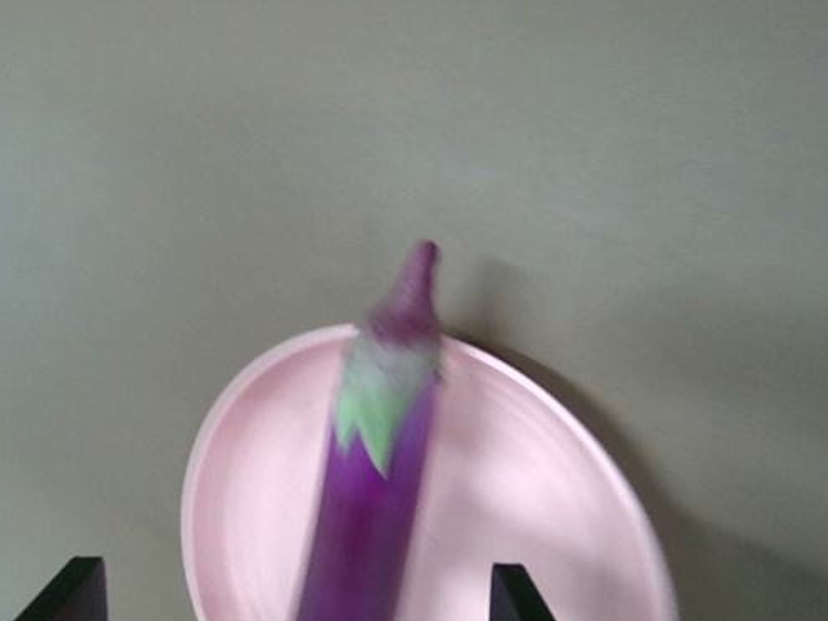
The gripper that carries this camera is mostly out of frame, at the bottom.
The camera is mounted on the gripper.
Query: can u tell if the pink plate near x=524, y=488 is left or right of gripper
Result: right
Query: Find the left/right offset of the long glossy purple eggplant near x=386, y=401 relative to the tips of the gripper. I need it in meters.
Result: right 0.024 meters
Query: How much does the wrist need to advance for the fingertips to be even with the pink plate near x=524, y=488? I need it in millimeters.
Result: 71 millimeters
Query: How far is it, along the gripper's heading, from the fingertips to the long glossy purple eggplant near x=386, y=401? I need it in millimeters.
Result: 41 millimeters
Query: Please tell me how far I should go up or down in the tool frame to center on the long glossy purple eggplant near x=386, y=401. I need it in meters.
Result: up 0.044 meters
